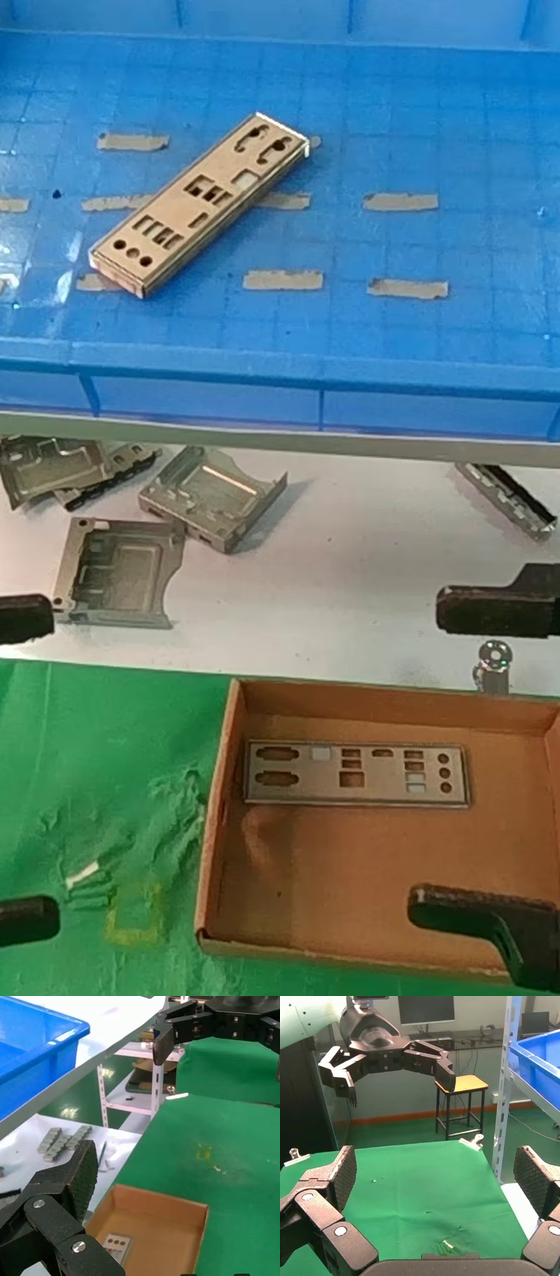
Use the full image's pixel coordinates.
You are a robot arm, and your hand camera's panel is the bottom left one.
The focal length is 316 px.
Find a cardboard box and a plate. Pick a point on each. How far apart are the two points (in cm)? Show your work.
Cardboard box: at (163, 1222), depth ≈ 57.4 cm
Plate: at (116, 1246), depth ≈ 52.2 cm
Gap in the image plane ≈ 8.0 cm
Depth gap = 57.4 - 52.2 = 5.2 cm
Straight-line distance = sqrt(gap in the image plane^2 + depth gap^2) = sqrt(8.0^2 + 5.2^2) = 9.5 cm
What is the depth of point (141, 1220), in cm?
57.5
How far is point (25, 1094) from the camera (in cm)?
35.9
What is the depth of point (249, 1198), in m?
0.644
